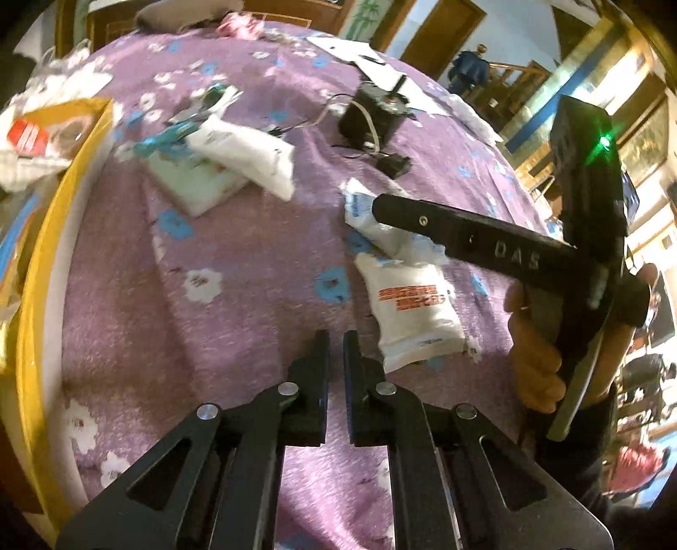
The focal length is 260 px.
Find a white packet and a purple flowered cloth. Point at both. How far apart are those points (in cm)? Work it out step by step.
White packet: pixel (410, 298), depth ≈ 15.6 cm
Purple flowered cloth: pixel (184, 312), depth ≈ 9.8 cm
Gap in the image plane ≈ 11.1 cm
Depth gap = 15.6 − 9.8 = 5.8 cm
Straight-line distance = √(gap in the image plane² + depth gap²) = √(11.1² + 5.8²) = 12.5 cm
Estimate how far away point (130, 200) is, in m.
0.123
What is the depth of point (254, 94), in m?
0.212
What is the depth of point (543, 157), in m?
1.427
